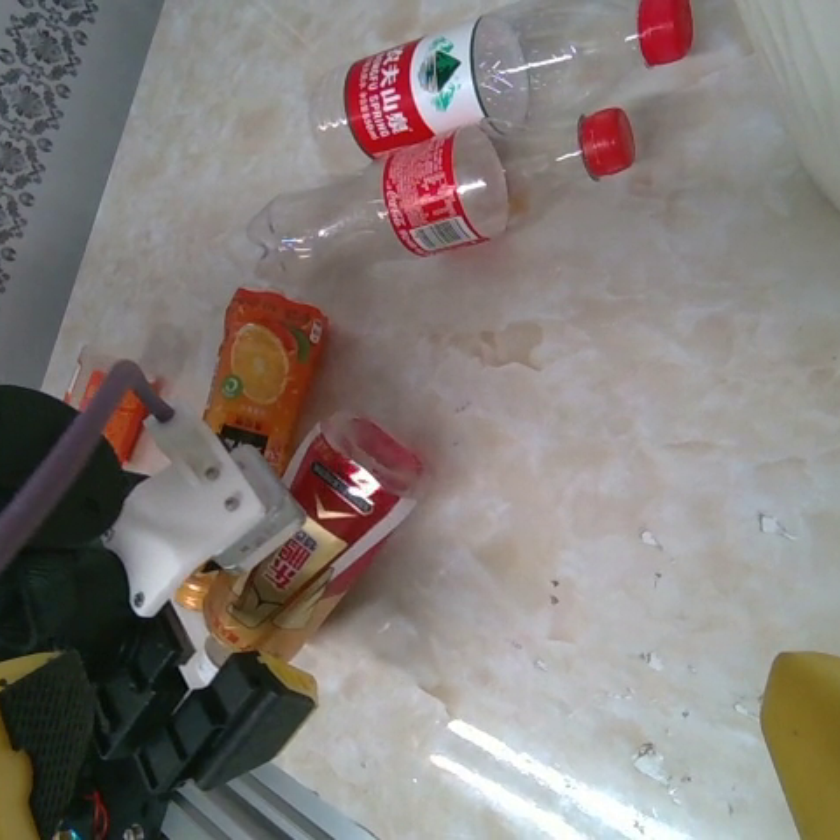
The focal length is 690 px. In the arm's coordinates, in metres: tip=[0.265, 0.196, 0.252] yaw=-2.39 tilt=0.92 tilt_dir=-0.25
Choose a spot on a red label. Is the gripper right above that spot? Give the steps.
Red label: pixel (427, 214)
Spot straight below the gripper: (760, 647)
Gap right in the image ≈ -0.124 m
Gap up in the image ≈ 0.220 m
Image right, in the arm's axes = (cos(yaw), sin(yaw)) = (cos(-2.39), sin(-2.39)) = (-0.731, -0.683)
Image up, in the arm's axes = (-sin(yaw), cos(yaw)) = (0.683, -0.731)
Move = gap right · image right + gap up · image up = -0.124 · (-0.731, -0.683) + 0.220 · (0.683, -0.731) = (0.241, -0.076) m
Goal = tip + move = (0.265, 0.196) + (0.241, -0.076) = (0.506, 0.120) m
Length of the move = √(0.241² + (-0.076)²) = 0.253 m
Lined up (within 0.02 m)? 0.253 ≥ 0.02, so no
